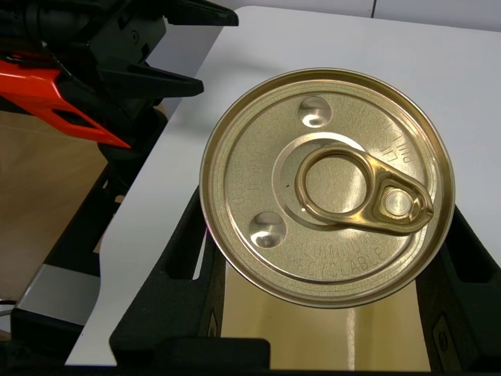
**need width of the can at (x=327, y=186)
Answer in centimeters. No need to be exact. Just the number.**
7

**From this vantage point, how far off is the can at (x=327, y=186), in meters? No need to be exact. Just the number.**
0.09

